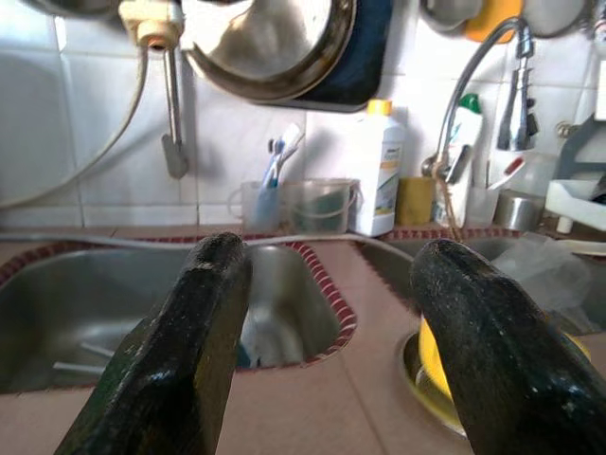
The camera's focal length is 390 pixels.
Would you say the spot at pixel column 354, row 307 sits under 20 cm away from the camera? no
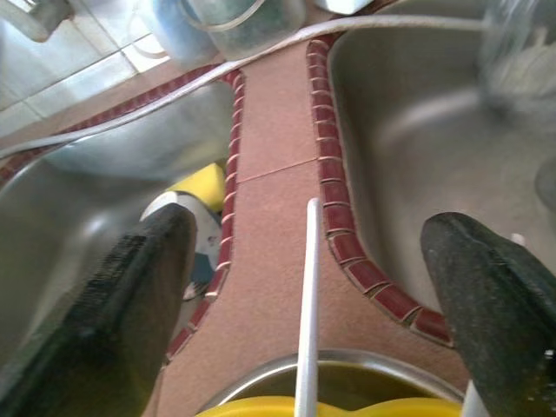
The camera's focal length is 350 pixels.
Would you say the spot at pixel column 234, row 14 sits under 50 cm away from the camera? yes
